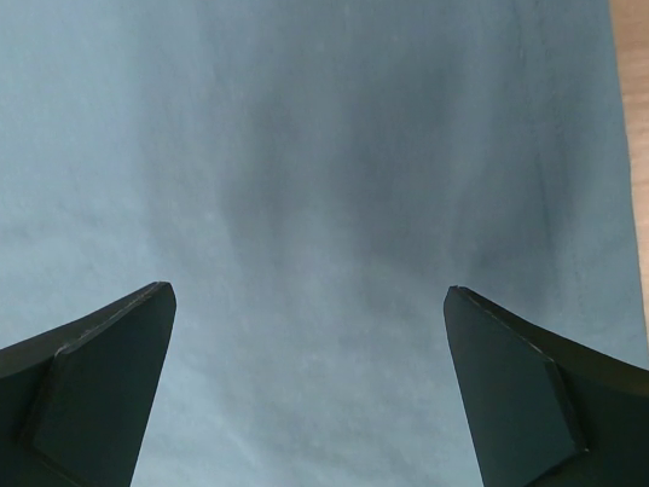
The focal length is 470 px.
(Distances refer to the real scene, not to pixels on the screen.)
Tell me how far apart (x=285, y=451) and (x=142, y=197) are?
0.133m

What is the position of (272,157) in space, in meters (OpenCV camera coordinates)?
(-0.019, -0.031, 0.171)

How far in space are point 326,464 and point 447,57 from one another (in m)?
0.176

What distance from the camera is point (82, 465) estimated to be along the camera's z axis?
3.63 inches

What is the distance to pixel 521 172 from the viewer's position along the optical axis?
0.470 ft

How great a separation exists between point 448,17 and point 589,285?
0.092 m

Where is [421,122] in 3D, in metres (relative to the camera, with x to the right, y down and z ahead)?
(0.030, -0.038, 0.149)

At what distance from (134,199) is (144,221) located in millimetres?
10

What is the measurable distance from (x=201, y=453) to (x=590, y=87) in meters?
0.234

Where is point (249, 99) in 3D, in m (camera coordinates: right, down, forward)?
(-0.027, -0.051, 0.167)

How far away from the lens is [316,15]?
0.488ft

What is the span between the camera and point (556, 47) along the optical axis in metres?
0.129

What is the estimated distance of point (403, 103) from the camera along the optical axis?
149 mm

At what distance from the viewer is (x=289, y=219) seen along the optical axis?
17.8cm

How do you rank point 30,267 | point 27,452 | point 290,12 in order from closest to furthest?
point 27,452 < point 290,12 < point 30,267

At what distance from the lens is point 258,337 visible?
203 millimetres

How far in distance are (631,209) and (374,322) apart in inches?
3.58

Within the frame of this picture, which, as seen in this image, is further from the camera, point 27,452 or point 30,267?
point 30,267

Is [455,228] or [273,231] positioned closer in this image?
[455,228]

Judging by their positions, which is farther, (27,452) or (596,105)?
(596,105)

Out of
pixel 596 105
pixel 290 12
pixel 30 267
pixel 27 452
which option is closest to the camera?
pixel 27 452

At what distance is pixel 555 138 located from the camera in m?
0.137

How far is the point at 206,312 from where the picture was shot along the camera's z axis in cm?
20.8
